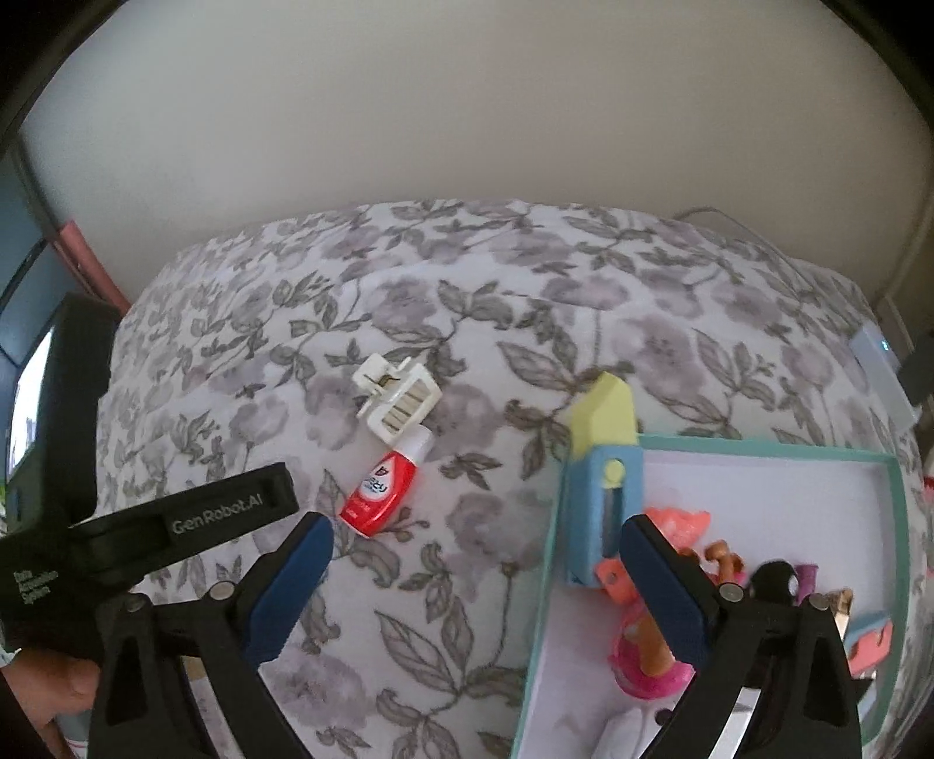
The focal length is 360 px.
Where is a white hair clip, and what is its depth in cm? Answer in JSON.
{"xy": [396, 400], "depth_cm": 20.8}
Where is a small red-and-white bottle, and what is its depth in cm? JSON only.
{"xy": [385, 485], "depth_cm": 19.8}
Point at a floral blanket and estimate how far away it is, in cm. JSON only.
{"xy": [467, 326], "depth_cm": 27.2}
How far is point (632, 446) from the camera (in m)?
0.163
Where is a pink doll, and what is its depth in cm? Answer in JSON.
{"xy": [648, 631], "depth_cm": 11.2}
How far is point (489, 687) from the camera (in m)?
0.150
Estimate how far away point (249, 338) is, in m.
0.319
